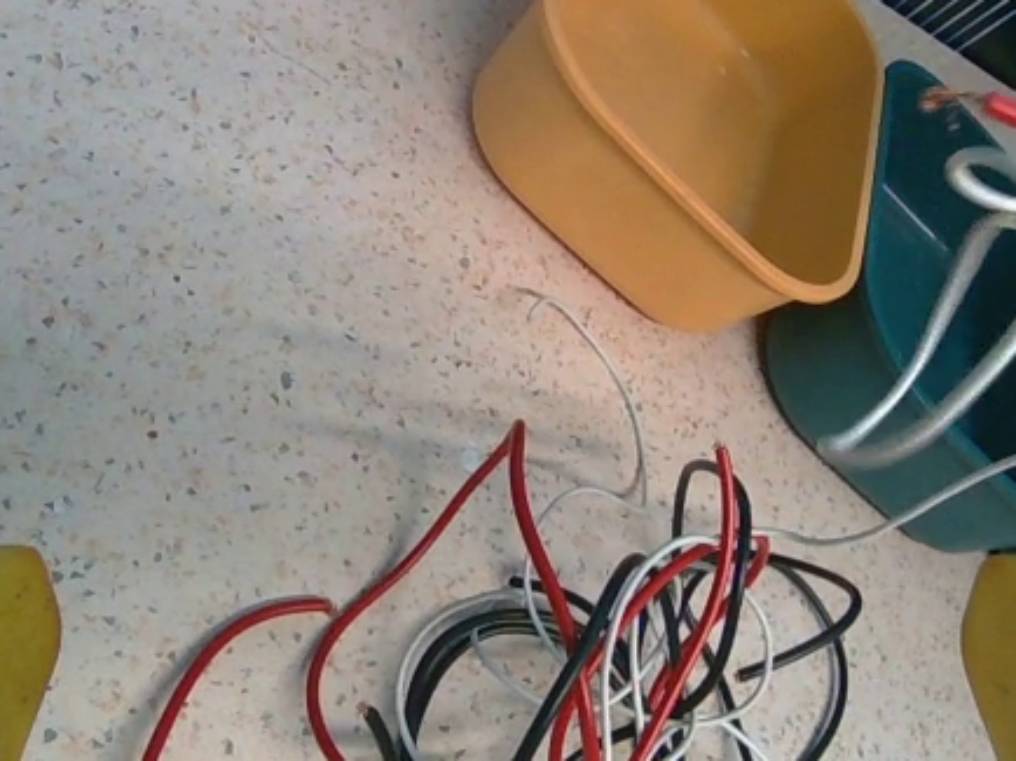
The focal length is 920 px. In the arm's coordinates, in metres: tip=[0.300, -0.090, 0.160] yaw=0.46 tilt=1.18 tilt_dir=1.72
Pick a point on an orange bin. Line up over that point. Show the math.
Orange bin: at (677, 104)
Where the gripper would land: (95, 745)
Error right in the image ≈ 0.200 m
Error up in the image ≈ 0.298 m
Image right, in the arm's axes = (cos(yaw), sin(yaw)) = (cos(0.46), sin(0.46)) = (0.896, 0.444)
Image up, in the arm's axes = (-sin(yaw), cos(yaw)) = (-0.444, 0.896)
Move = error right * image right + error up * image up = 0.200 * (0.896, 0.444) + 0.298 * (-0.444, 0.896) = (0.047, 0.356) m
Target = tip + move = (0.300, -0.090) + (0.047, 0.356) = (0.347, 0.266) m
Distance to move = sqrt(0.047^2 + 0.356^2) = 0.359 m
Lined up before the move (within 0.02 m)? 0.359 >= 0.02, so no
